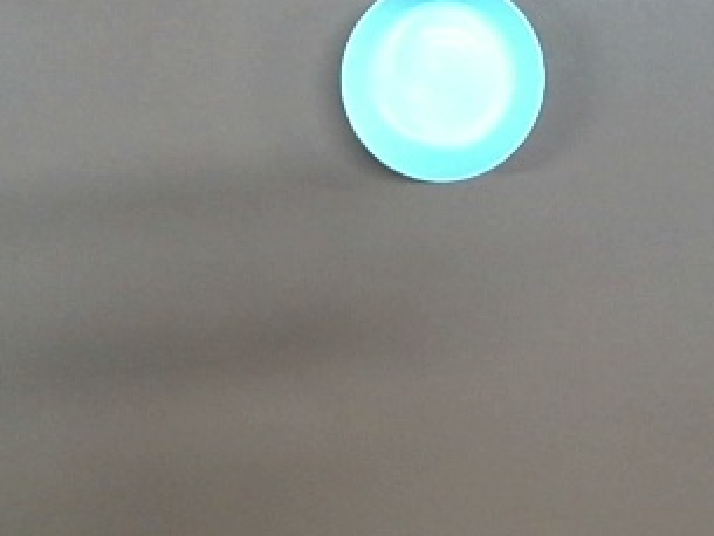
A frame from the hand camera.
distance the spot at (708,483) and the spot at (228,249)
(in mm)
366mm
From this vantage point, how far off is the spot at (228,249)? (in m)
0.608m
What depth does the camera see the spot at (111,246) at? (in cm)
61.6cm
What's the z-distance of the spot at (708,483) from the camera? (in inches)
24.3in
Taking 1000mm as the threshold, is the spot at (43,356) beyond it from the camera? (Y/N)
N
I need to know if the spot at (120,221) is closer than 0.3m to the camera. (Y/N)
N
